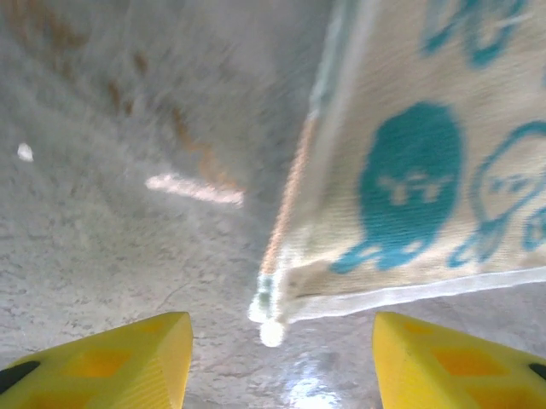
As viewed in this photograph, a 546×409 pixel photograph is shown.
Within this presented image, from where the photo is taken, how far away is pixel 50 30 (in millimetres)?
64

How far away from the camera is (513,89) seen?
117 mm

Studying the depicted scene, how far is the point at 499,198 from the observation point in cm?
14.4

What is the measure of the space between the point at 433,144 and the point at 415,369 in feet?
0.248

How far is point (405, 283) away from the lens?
141 mm

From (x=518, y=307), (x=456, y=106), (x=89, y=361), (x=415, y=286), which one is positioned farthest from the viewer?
(x=518, y=307)

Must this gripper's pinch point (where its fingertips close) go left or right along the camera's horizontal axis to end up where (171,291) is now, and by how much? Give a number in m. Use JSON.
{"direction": "left", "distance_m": 0.037}

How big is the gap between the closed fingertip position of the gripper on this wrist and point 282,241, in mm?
32

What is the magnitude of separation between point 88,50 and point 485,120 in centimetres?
12.5

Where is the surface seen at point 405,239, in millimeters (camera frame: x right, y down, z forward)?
(48, 13, 124)

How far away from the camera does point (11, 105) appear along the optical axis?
0.069 metres

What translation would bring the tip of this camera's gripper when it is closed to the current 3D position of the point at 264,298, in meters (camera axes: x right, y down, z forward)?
(-0.006, 0.001, 0.037)

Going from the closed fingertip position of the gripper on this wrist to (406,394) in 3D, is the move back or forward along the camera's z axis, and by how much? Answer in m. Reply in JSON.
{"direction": "back", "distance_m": 0.022}

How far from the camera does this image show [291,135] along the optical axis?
0.097m

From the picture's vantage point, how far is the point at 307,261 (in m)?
0.119

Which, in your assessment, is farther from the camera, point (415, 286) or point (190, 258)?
point (415, 286)

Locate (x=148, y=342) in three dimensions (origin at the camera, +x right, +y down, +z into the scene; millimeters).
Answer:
(-28, 30, 72)

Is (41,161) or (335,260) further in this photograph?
(335,260)

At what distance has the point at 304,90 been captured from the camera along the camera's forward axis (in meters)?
0.091

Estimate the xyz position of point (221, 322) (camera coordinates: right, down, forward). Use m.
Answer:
(-0.022, 0.046, 0.131)

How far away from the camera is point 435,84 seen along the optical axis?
10.5 centimetres

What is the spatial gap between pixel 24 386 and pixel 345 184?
94 mm

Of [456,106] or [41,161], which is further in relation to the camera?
[456,106]

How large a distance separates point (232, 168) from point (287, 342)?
0.097 meters

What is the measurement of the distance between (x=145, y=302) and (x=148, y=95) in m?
0.068

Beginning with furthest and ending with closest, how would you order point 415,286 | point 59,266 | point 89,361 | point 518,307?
point 518,307 > point 415,286 > point 59,266 > point 89,361
